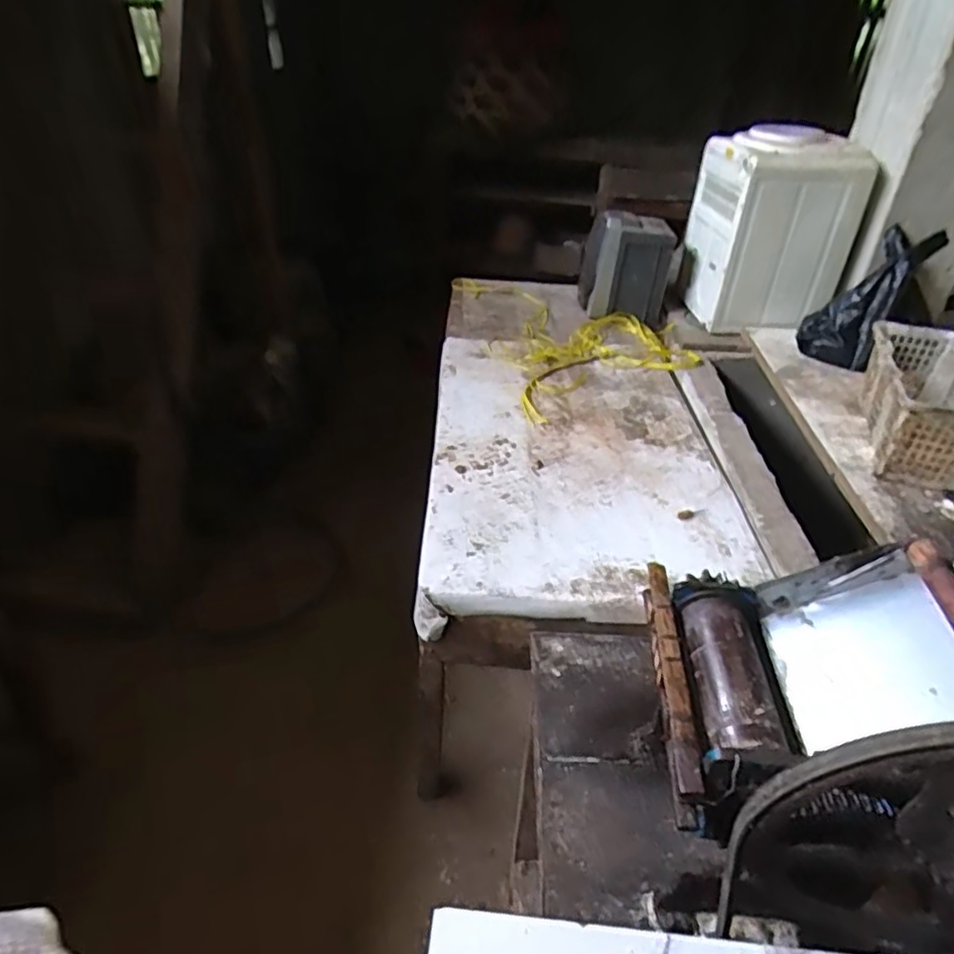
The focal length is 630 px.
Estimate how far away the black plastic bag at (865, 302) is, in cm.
142.5
